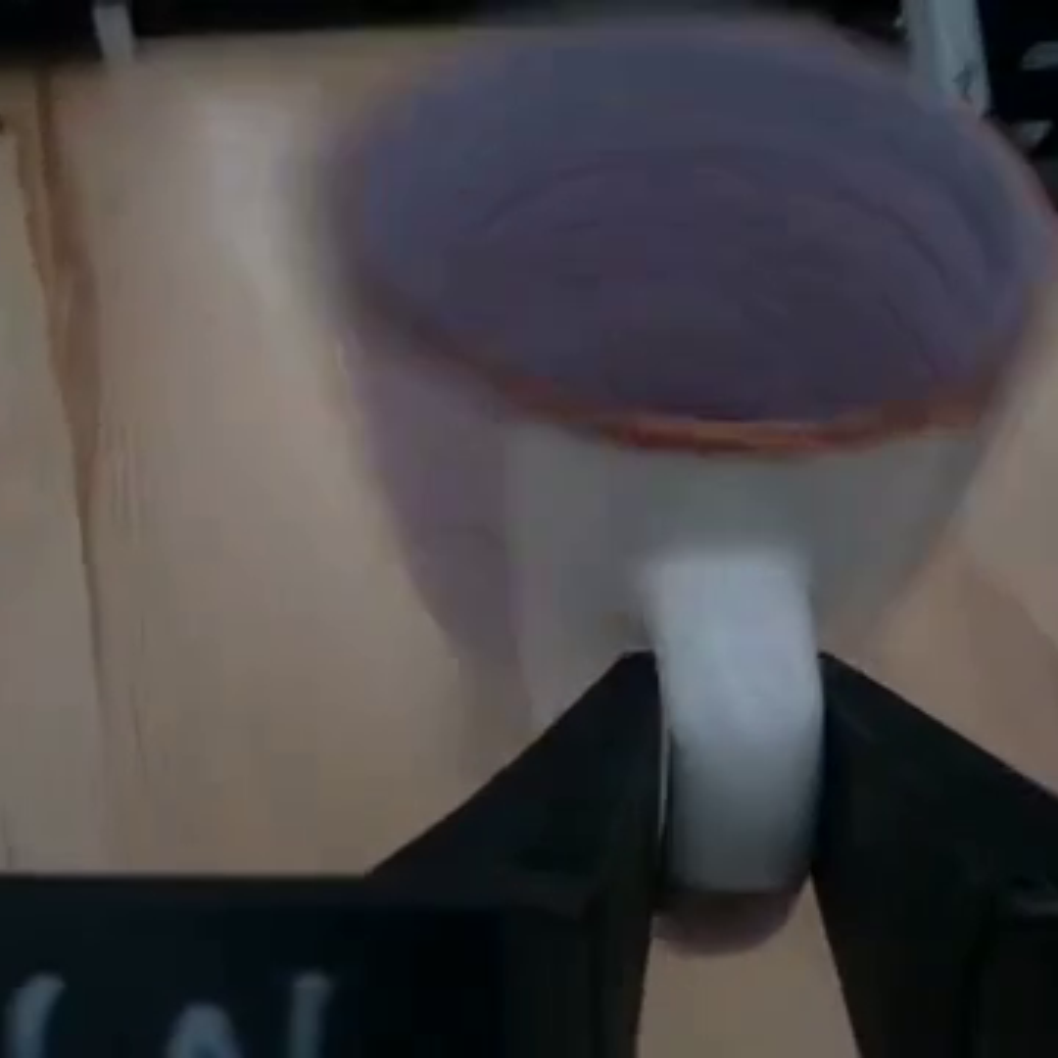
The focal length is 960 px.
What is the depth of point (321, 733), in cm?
17.2
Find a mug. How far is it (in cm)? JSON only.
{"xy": [695, 248], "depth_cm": 15.7}
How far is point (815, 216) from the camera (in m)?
0.148
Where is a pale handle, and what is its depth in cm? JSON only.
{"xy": [727, 592], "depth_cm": 10.0}
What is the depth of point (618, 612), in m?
0.112
